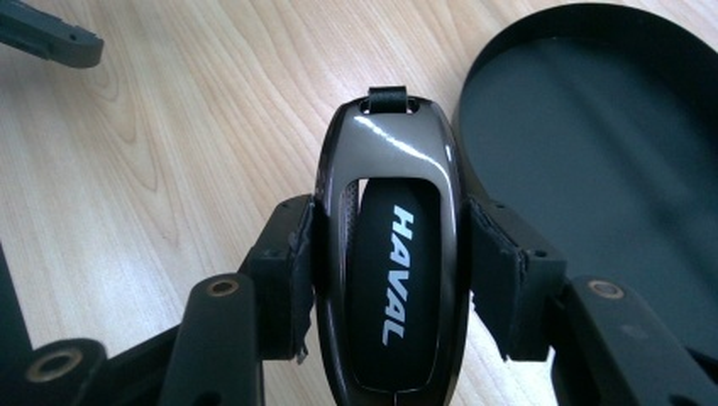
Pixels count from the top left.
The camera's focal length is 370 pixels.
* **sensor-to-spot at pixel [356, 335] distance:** 9.0 centimetres
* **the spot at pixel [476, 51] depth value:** 24.5 centimetres
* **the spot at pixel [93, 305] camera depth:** 21.8 centimetres
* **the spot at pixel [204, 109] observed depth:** 24.6 centimetres
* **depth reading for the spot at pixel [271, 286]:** 7.3 centimetres
